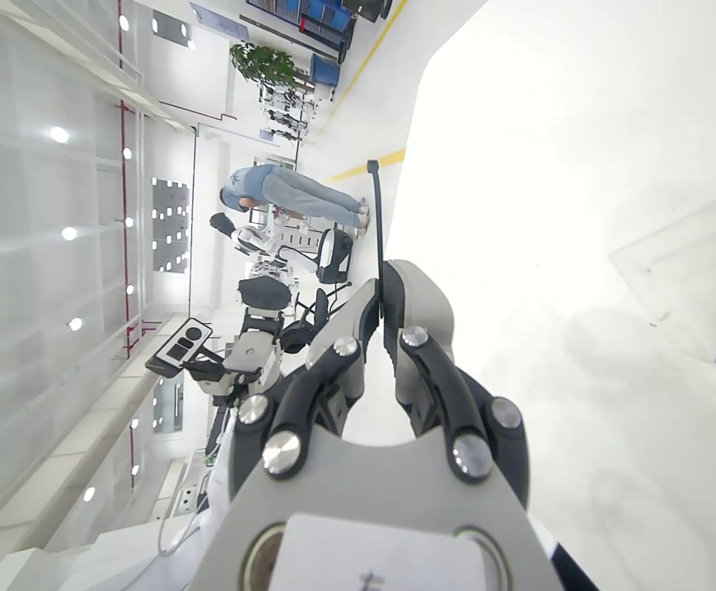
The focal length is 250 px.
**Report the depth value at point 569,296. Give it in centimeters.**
22.3

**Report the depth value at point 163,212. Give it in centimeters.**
575.2

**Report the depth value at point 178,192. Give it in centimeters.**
581.9

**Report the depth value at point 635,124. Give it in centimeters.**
19.3

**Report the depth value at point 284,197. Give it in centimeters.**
214.3

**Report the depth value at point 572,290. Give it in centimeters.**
22.1

